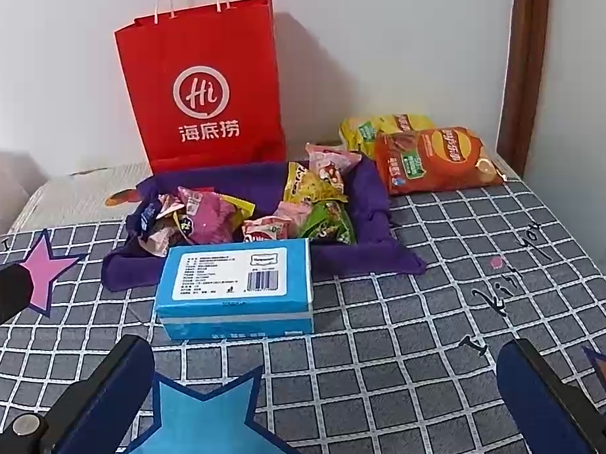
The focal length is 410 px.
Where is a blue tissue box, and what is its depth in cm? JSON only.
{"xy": [239, 288], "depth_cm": 38.0}
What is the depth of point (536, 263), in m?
0.463
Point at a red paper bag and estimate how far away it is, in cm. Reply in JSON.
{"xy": [199, 68], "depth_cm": 52.5}
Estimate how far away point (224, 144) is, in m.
0.608
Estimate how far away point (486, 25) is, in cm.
66.4
